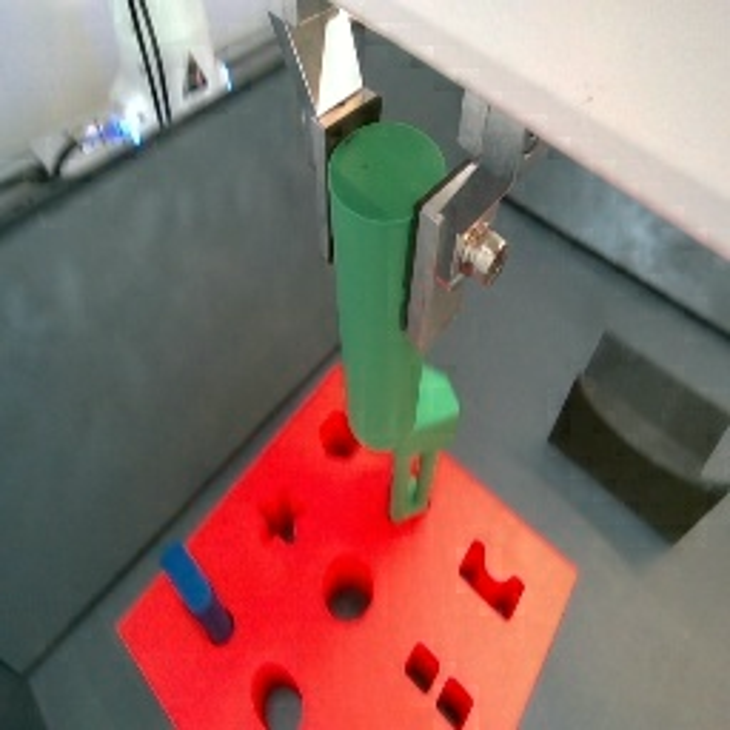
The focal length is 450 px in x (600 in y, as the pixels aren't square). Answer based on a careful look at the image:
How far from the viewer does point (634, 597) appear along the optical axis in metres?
0.358

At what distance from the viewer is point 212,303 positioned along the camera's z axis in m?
0.407

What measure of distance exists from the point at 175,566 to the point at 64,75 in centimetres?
81.0

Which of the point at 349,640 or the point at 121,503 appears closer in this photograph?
the point at 349,640

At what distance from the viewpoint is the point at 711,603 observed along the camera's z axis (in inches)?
14.02

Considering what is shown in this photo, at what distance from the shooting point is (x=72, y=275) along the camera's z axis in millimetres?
346

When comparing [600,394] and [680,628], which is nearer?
[680,628]

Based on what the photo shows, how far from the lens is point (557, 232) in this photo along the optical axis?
577 mm

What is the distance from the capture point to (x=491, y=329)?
19.67 inches

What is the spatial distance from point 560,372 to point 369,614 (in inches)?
11.50

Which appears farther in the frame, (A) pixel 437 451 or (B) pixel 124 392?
(B) pixel 124 392

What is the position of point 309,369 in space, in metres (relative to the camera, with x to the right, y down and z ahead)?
(-0.048, 0.001, 0.462)

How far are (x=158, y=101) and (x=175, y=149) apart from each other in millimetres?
150

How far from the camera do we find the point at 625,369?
0.440m

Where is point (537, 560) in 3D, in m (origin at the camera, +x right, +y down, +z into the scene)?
(0.132, 0.105, 0.322)

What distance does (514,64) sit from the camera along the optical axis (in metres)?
0.065

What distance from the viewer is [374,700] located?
0.280m

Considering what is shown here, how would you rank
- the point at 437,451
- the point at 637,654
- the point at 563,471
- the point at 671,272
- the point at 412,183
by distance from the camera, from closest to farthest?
the point at 412,183 → the point at 437,451 → the point at 637,654 → the point at 563,471 → the point at 671,272

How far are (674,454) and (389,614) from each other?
30.4 cm

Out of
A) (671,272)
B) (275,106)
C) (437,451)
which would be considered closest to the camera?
(437,451)

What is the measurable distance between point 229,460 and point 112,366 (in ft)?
0.384

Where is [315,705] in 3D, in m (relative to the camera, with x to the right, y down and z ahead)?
(-0.026, 0.159, 0.278)

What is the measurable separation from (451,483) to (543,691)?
13.0cm
